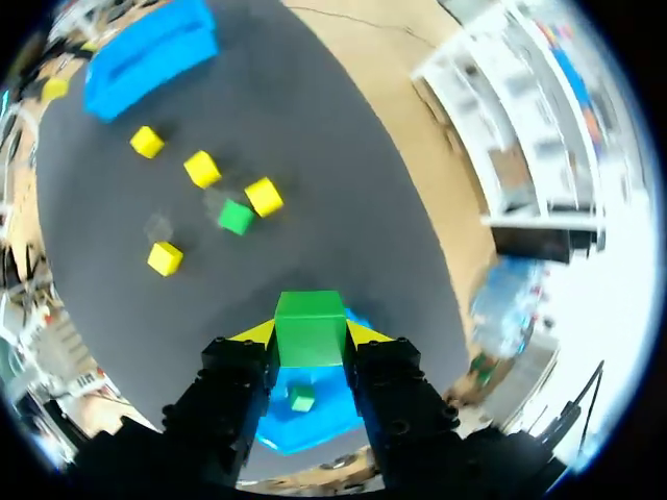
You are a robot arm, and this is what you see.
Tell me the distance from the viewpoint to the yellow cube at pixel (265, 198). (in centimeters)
About 23.5 centimeters

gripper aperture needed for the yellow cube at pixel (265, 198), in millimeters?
About 31 millimeters

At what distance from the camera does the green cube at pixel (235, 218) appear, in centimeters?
About 23.3 centimeters

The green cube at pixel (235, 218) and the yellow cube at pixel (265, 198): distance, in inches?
About 1.6 inches

